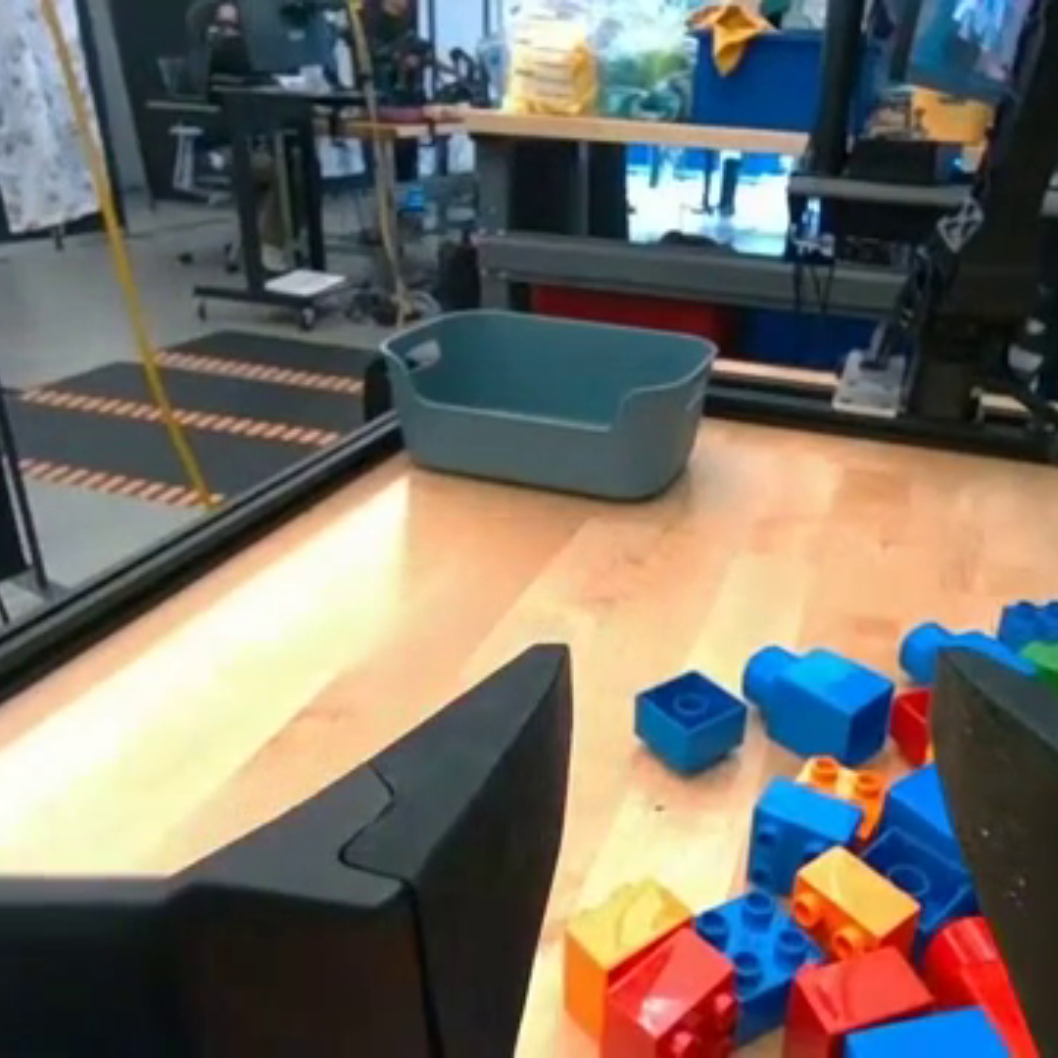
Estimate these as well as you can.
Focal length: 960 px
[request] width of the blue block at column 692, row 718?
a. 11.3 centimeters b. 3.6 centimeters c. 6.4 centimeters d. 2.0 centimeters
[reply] b
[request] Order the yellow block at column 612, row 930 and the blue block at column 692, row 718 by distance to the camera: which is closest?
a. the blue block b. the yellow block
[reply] b
